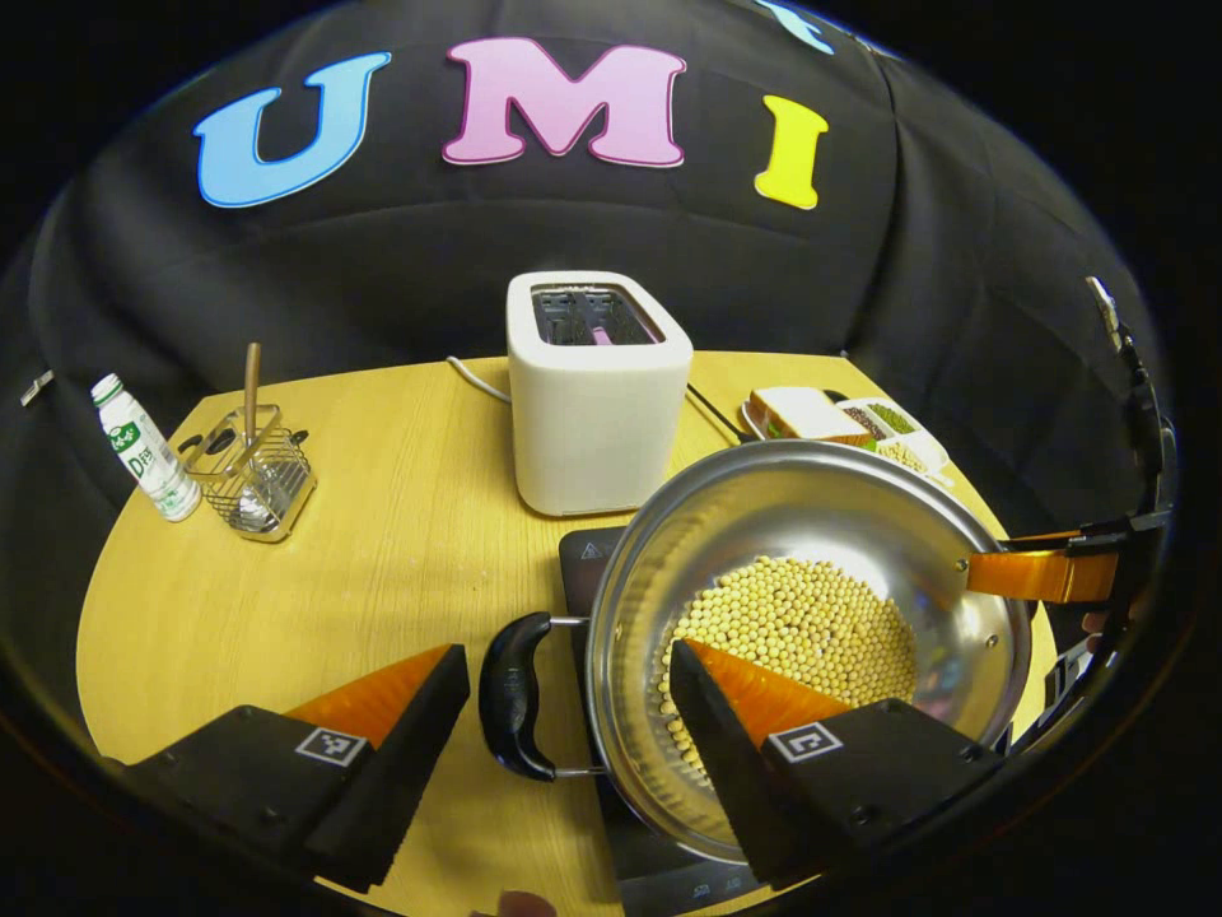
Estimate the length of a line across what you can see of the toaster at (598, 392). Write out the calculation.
Real size ≈ 11.3 cm
Edges: (511, 396), (685, 389)
Size in pixels = √((685 − 511)² + (396 − 389)²) = 174 px
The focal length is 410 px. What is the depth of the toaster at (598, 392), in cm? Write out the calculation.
Depth = focal length × real size ÷ size in pixels = 410 × 11.3 ÷ 174 = 26.6 cm
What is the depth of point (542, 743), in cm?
19.9
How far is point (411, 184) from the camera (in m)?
0.41
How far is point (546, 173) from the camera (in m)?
0.44
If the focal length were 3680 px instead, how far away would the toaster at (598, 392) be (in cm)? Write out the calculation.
Depth = focal length × real size ÷ size in pixels = 3680 × 11.3 ÷ 174 = 239.0 cm
